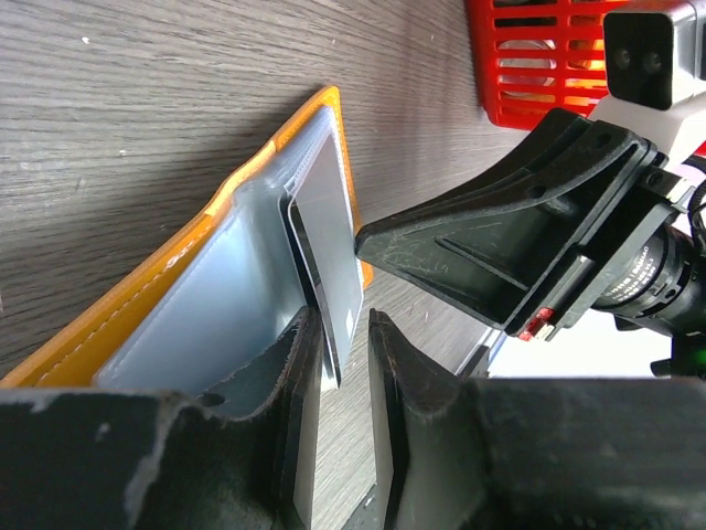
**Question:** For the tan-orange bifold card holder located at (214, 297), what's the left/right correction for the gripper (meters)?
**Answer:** Left 0.030 m.

